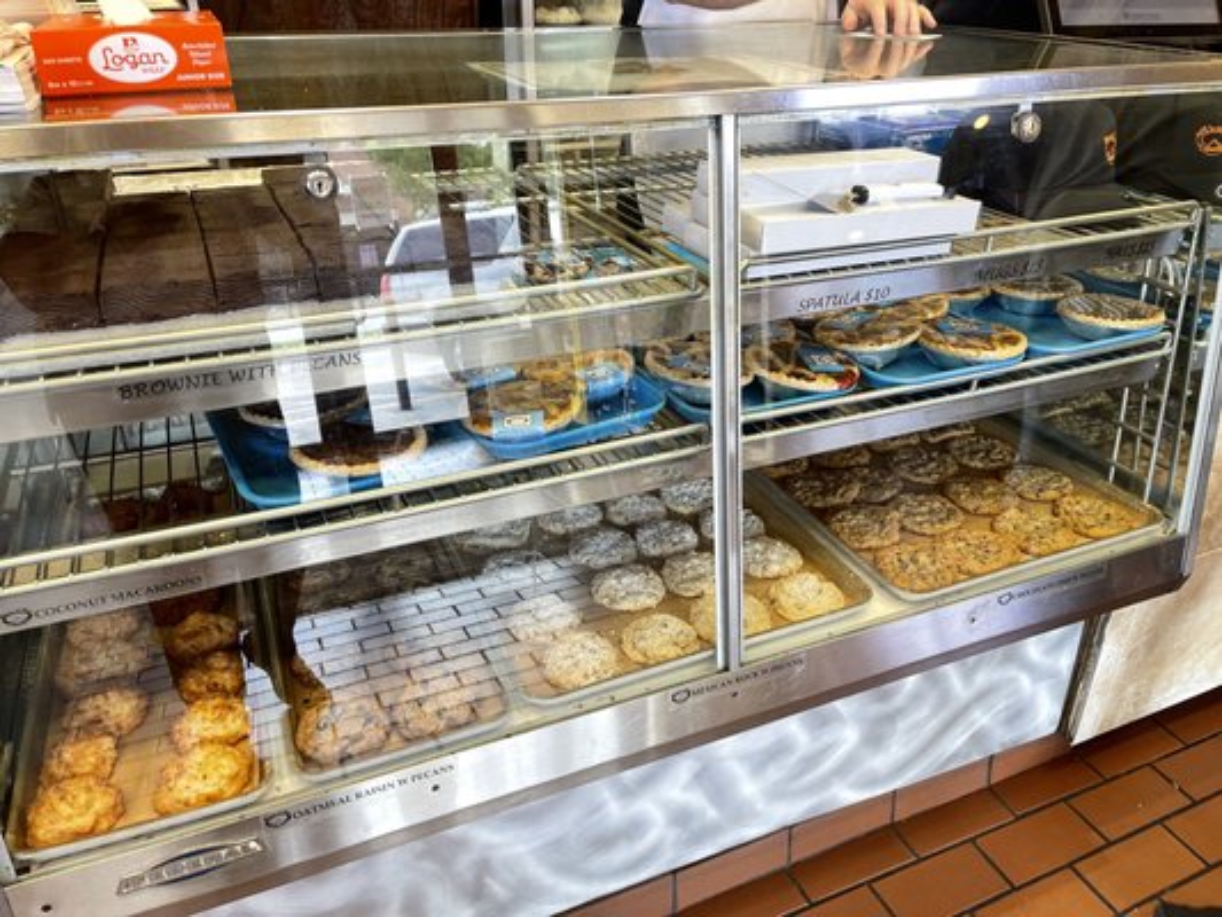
Q: Camera-to-blue plastic tray at 301,484 range?
A) 236 cm B) 167 cm
A: B
Q: how far between the cookie tray at 984,523 and the white cardboard box at 854,225
A) 28 cm B) 62 cm C) 42 cm
A: B
Q: What is the distance between the tray of chocolate chip cookies at 959,505 and the spot at 837,535, measured point to point?
A) 23 cm B) 16 cm C) 11 cm D) 32 cm
A: A
Q: Depth to the cookie tray at 984,523, please.
A) 221 cm B) 384 cm
A: A
Q: Range to the pie in tin at 358,450?
A) 78 cm B) 171 cm
A: B
Q: What's nearer the camera in this picture, the tray of chocolate chip cookies at 959,505 or the spot at 727,425?
A) the spot at 727,425 B) the tray of chocolate chip cookies at 959,505
A: A
Q: How far does the white cardboard box at 854,225 lie from the point of view of this shot?
A) 177 cm B) 259 cm C) 379 cm D) 554 cm
A: A
